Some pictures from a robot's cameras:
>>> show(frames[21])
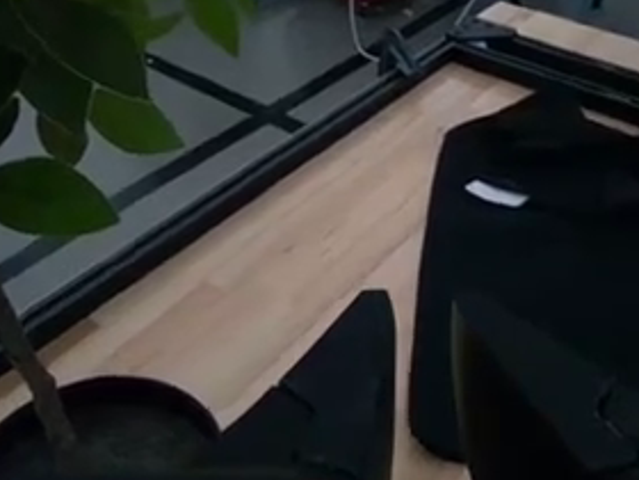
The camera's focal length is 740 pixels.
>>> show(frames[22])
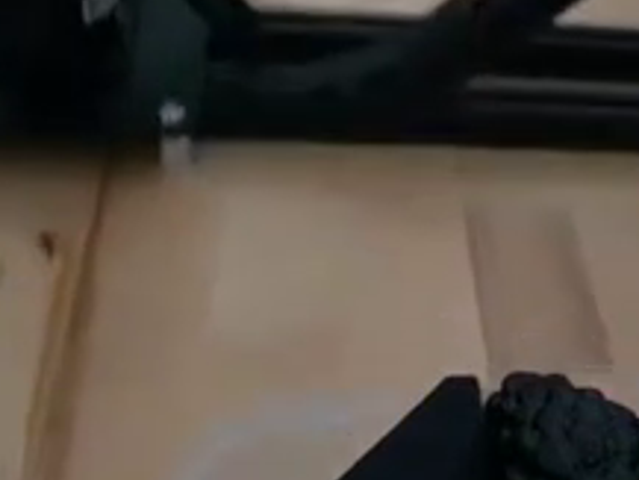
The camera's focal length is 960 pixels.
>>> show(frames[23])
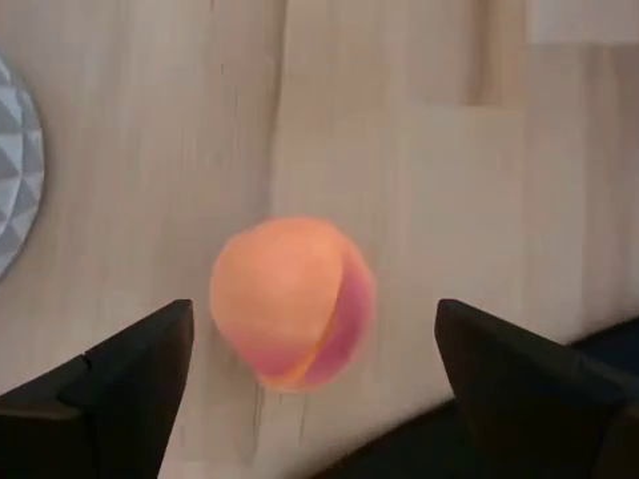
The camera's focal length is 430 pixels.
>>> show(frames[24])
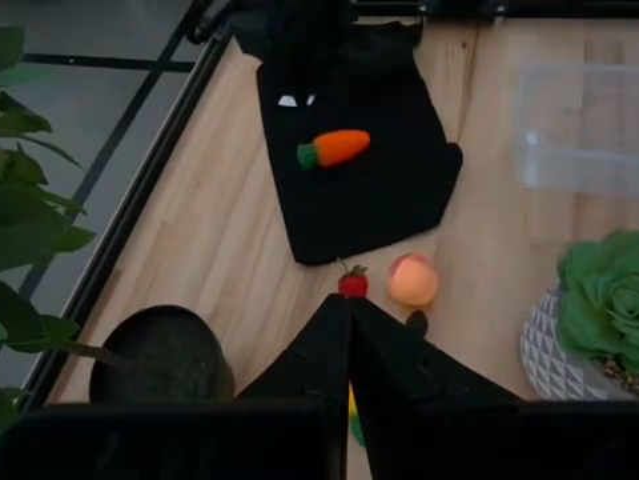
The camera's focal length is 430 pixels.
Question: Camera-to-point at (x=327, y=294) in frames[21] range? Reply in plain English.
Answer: 54.7 cm or so.

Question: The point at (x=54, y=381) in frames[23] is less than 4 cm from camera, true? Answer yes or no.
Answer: no

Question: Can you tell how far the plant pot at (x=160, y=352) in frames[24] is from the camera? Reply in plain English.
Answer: 39.1 cm.

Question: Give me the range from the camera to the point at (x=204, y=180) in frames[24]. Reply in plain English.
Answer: I'd say 58.6 cm.

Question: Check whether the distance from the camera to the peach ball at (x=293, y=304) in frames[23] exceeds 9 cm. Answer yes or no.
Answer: yes

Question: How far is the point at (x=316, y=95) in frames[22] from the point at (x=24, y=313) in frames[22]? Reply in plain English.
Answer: Around 14.0 cm, point to point.

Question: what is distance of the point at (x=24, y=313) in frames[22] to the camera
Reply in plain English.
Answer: Roughly 33.6 cm from the viewpoint.

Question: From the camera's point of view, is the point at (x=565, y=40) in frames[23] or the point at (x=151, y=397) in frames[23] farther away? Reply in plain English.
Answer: The point at (x=565, y=40) in frames[23].

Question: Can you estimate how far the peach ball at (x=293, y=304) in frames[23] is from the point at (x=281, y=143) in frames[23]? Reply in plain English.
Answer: I get 7.3 cm.

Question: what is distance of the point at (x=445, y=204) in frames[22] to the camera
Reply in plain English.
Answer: Close to 38.2 cm.

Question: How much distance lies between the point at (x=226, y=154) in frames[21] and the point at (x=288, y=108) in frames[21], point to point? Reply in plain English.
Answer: Estimated: 31.5 cm.

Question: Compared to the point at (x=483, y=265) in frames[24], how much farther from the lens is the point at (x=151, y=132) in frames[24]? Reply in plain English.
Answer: Roughly 142.8 cm farther from the camera.

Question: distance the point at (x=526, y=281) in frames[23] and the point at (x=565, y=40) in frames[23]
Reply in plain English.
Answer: Around 9.3 cm.

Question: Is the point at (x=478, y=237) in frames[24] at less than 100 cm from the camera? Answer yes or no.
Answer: yes

